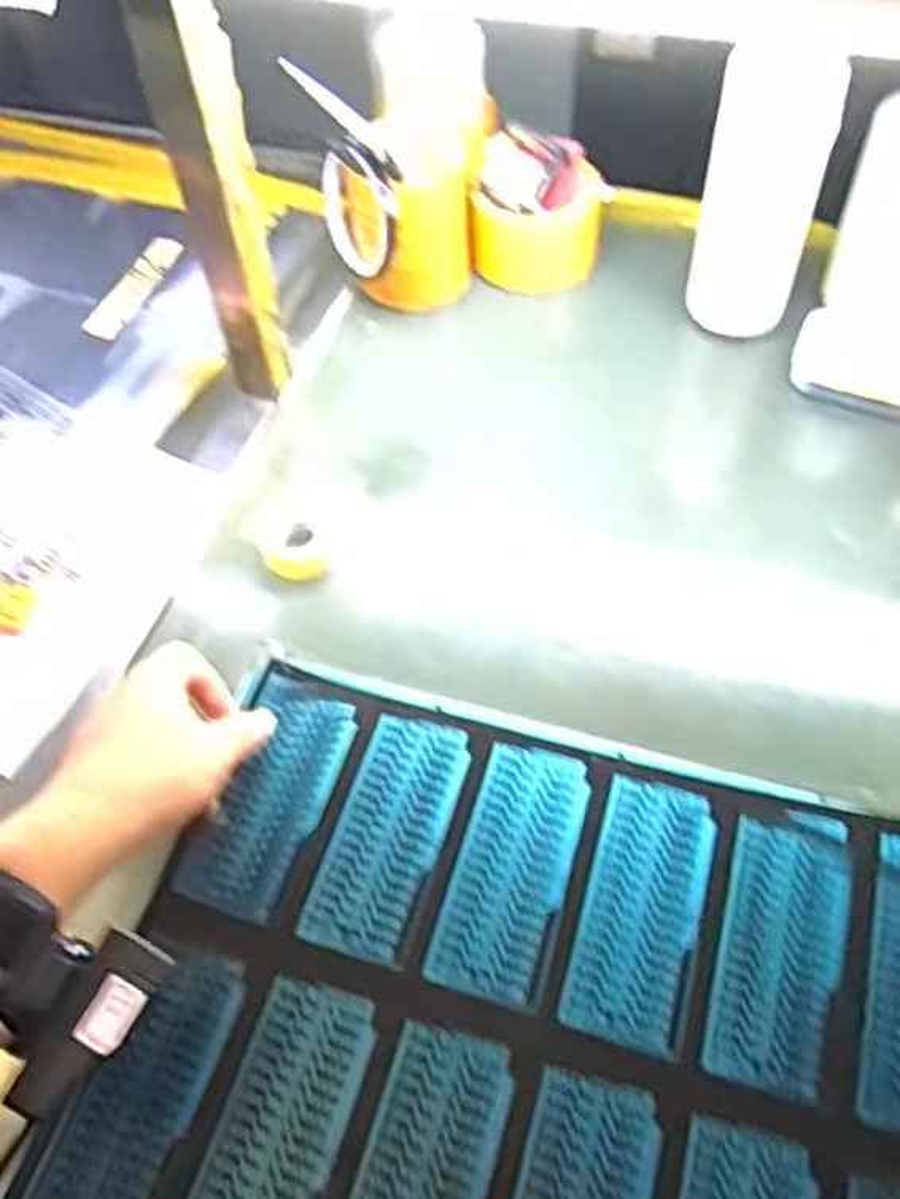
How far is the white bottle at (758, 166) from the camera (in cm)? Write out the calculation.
Opposite edges: (797, 32), (735, 338)
True size ~ 20.5 cm
Apparent size = sqrt((797 - 735)**2 + (338 - 32)**2) = 312 px
Focal length ~ 960 px
Depth = focal length * true size / apparent size = 960 * 20.5 / 312 = 63.1 cm
